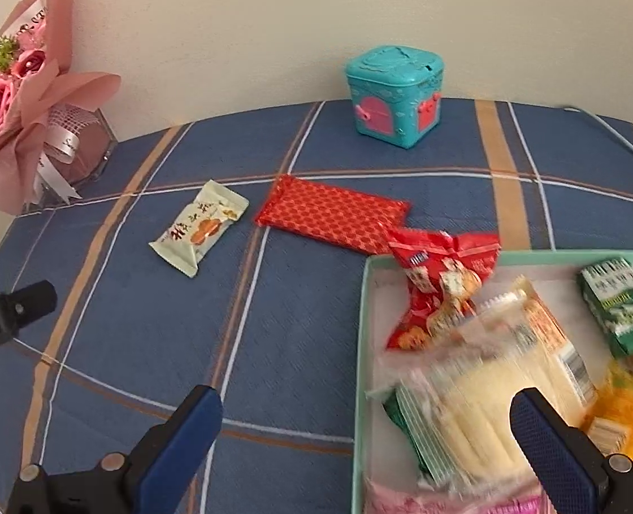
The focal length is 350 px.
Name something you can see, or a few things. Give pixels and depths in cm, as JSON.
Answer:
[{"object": "filled tray", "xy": [364, 341], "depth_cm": 19.6}]

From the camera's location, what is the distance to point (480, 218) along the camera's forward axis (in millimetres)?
256

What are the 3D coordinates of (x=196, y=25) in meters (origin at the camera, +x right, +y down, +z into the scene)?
(-0.164, -0.299, 0.358)

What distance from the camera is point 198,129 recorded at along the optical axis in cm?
45.8

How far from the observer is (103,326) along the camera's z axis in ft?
0.94

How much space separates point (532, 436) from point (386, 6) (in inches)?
16.05

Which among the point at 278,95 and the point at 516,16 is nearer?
the point at 516,16

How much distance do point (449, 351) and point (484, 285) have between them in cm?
10.1

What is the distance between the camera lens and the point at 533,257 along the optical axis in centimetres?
20.1

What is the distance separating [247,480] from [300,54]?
436 mm

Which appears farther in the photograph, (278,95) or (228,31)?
(278,95)

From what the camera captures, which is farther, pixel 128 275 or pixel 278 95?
pixel 278 95

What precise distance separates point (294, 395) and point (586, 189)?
311mm

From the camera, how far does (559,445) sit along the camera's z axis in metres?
0.06

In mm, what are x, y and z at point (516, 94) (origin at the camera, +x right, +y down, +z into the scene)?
(239, -211, 348)

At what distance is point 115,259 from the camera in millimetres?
335

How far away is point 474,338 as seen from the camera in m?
0.14

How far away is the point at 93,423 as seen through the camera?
0.748 feet
